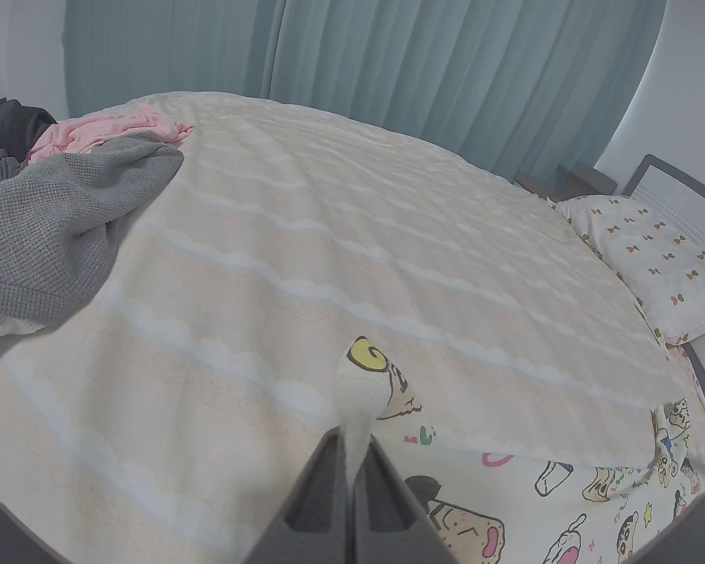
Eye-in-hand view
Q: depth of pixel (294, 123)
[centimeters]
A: 62.8 centimeters
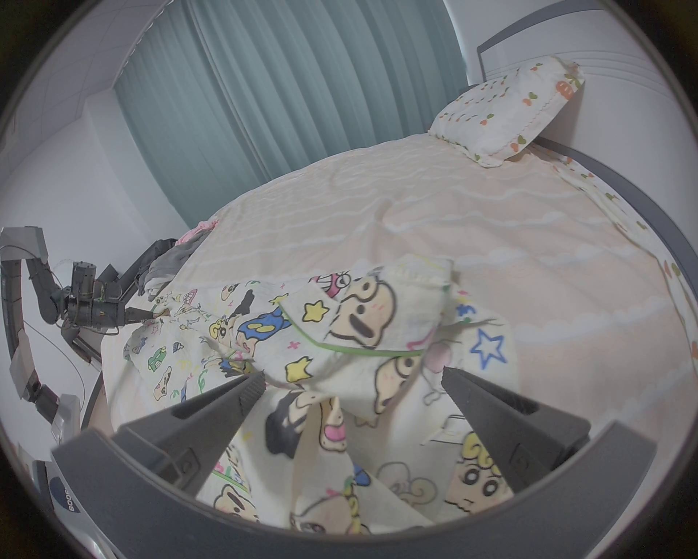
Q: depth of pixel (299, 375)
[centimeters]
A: 10.5 centimeters
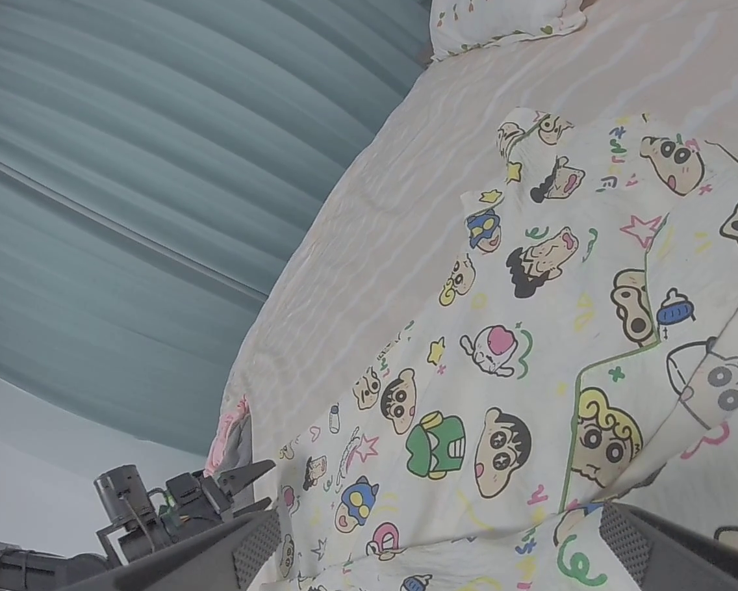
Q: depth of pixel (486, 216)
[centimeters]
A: 29.7 centimeters
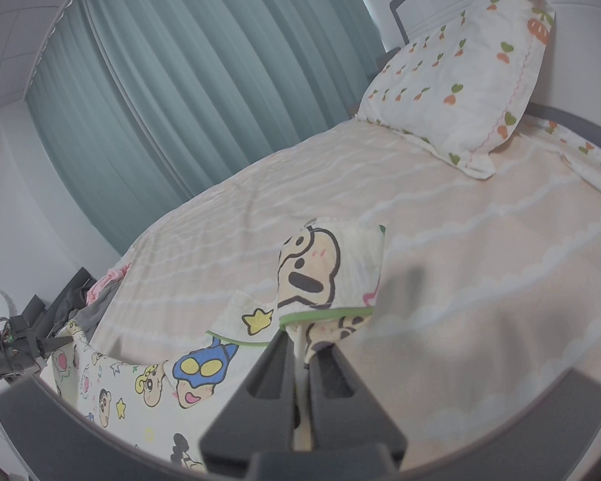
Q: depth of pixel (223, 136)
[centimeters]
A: 115.7 centimeters
